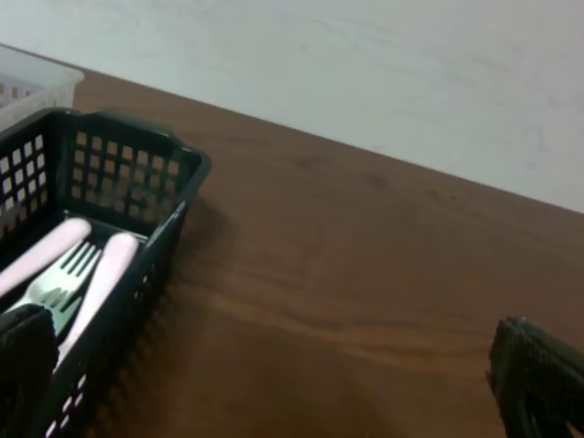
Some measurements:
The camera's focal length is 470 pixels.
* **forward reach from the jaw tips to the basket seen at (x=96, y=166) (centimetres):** 24.9
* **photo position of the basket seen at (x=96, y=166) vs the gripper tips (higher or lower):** higher
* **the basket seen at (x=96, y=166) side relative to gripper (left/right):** left
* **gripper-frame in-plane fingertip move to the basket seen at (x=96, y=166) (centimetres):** left: 13.2; down: 6.6
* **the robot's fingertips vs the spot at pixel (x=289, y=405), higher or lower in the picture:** higher
